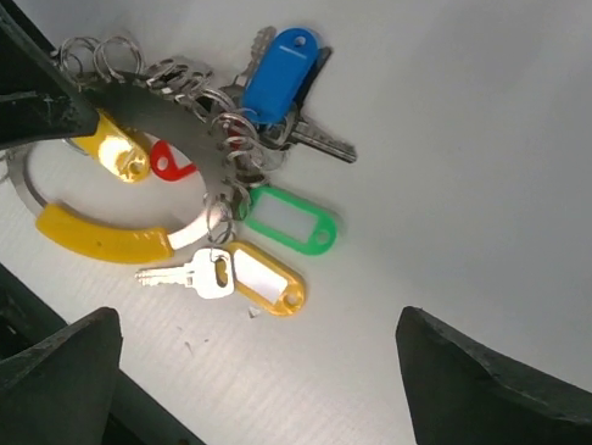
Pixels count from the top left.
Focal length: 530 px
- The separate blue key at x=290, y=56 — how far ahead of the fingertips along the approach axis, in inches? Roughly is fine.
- The gripper's remaining advance to be level with the separate blue key at x=290, y=56 is 6 inches.
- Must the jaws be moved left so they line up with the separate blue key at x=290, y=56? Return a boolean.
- False
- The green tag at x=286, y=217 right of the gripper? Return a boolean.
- True
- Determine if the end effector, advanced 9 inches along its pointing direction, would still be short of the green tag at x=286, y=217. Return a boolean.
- False
